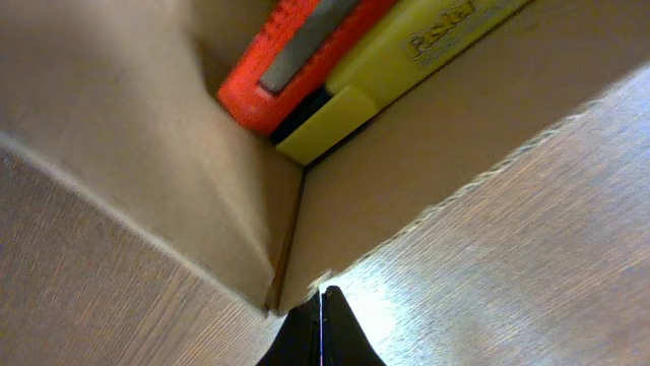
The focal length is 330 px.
Depth reading at pixel (102, 304) (centimeters)? A rough figure will do. Don't use digits.
Answer: twenty-three centimetres
Find the distance between pixel (607, 143) and the camera. Use centimeters. A rough figure will do. Don't use digits.
Answer: fifteen centimetres
Is the camera more than 5.1 centimetres away from pixel (402, 69)?
Answer: yep
Is distance camera to pixel (201, 327) smaller than 50 centimetres?
Answer: yep
Range to pixel (108, 295) (centimeters)? A rough figure will do. Don't use digits.
Answer: twenty-two centimetres
Please compare pixel (571, 318) and pixel (259, 53) and say which is nearer to the camera.
Answer: pixel (259, 53)
Roughly how far is pixel (102, 304) from pixel (259, 53) in the actual scene (centimeters)? A rough figure will do. Don't use digits.
Answer: twenty-two centimetres
